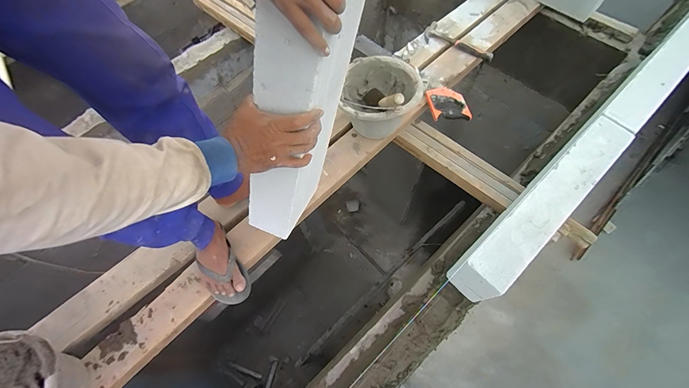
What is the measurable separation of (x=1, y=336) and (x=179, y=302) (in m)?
0.326

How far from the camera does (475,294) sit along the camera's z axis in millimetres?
768

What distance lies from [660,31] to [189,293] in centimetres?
200.5

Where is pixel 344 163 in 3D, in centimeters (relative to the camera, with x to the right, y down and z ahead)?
(-0.1, -9.6, 95.9)

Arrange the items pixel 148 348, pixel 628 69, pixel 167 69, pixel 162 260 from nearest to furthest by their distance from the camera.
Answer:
pixel 167 69 → pixel 148 348 → pixel 162 260 → pixel 628 69

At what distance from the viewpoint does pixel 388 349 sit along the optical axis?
78.8 cm

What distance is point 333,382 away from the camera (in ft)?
2.603

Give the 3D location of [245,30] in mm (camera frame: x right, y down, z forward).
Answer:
(-434, -715, 1327)

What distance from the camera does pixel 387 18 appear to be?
200.1 cm

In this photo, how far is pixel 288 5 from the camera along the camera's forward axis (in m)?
0.351

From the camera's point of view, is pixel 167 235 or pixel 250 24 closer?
pixel 167 235

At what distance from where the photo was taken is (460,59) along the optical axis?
1129 mm

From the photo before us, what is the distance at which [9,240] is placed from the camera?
24.2cm

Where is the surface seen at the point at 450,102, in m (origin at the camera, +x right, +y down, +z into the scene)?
(0.353, -0.306, 1.015)

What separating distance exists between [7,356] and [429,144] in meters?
1.193

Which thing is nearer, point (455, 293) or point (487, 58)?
point (455, 293)

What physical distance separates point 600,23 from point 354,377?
164.5cm

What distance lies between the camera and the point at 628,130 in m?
0.811

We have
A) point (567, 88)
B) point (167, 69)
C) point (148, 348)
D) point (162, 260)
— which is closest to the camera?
point (167, 69)

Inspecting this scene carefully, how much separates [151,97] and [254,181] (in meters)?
0.244

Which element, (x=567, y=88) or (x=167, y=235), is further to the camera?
(x=567, y=88)

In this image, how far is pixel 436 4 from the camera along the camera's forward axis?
1.657 meters

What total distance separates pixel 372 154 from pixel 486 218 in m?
0.407
